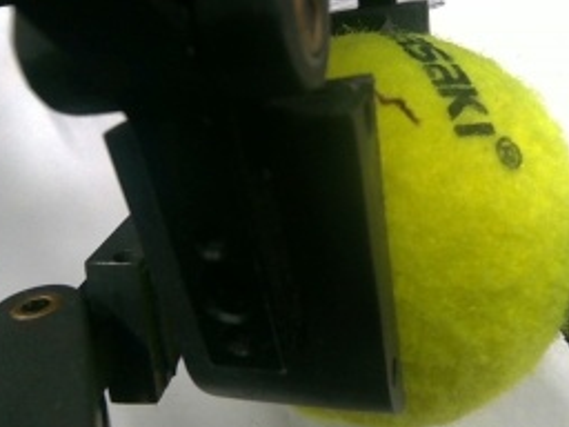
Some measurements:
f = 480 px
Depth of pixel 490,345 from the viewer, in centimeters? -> Approx. 6 cm
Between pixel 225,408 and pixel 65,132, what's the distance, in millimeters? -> Approx. 170 mm
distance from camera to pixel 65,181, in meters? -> Approx. 0.22 m
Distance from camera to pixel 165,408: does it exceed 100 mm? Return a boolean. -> True
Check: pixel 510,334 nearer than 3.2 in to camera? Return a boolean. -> True
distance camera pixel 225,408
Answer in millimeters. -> Approx. 143 mm
